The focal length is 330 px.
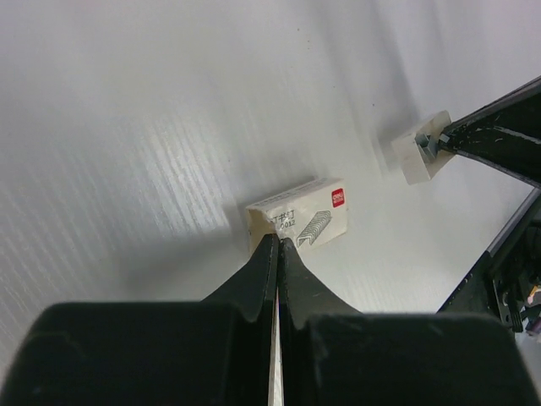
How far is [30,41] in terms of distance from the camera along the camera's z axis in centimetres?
10.7

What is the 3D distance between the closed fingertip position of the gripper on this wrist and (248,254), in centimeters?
1.6

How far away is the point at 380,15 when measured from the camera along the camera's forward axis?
0.215m

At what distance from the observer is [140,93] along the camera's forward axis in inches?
5.02

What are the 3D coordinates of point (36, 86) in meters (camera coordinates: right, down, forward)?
(-0.079, -0.039, 0.108)

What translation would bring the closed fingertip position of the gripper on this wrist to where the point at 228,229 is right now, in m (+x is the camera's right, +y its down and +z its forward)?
(-0.022, -0.007, 0.002)

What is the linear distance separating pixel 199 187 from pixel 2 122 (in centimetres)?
6.9

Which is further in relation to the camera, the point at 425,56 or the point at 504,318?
the point at 504,318

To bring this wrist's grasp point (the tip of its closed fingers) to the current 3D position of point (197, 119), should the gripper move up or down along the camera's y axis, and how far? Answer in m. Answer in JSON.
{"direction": "up", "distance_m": 0.055}

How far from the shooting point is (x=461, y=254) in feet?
0.937

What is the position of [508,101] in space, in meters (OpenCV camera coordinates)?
(0.130, -0.057, 0.182)

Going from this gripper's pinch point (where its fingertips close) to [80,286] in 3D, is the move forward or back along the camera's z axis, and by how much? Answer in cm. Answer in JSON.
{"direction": "back", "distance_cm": 3.3}

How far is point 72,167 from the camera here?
0.375ft

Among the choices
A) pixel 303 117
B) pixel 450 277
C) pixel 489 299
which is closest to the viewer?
pixel 303 117

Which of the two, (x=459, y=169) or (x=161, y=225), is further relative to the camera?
(x=459, y=169)

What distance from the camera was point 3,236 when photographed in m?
0.104

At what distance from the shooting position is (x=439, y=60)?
0.260 metres

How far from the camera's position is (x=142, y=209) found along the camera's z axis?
0.129 meters

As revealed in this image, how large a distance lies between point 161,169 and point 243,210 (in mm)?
42

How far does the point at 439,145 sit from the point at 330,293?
174 mm

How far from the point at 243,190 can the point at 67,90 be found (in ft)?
0.257

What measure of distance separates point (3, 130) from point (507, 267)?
392mm

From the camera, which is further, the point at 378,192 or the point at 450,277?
the point at 450,277

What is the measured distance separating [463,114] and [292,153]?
0.649 ft

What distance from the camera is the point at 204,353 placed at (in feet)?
0.102

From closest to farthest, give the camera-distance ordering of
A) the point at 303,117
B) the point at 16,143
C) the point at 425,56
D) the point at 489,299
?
the point at 16,143, the point at 303,117, the point at 425,56, the point at 489,299

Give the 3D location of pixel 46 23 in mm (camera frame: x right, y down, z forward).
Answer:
(-77, -60, 110)
